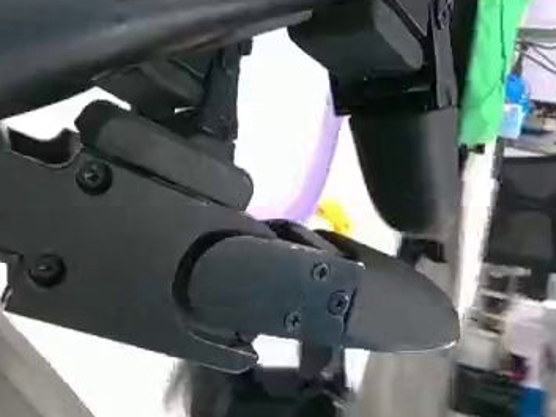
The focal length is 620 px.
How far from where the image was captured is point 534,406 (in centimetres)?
552.7

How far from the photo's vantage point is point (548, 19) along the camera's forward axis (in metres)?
2.06

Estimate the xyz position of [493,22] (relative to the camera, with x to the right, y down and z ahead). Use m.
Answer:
(0.346, -0.300, 0.946)

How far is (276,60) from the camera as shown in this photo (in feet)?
1.40

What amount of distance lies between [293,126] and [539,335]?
18.929 ft

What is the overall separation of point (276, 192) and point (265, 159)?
31 millimetres

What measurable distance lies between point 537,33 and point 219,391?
4.689 feet

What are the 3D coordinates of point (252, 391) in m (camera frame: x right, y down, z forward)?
(-0.014, 0.110, 0.388)

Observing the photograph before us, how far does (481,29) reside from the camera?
950 mm

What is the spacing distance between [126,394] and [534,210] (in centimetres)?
216.6

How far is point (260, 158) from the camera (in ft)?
1.42

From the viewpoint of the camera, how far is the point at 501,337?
18.688 ft

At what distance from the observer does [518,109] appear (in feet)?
4.67

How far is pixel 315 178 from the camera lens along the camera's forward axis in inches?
19.18

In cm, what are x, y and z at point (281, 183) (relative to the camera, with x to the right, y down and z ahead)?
(0.3, -1.9, 46.5)

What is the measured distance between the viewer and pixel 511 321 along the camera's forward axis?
5.68m
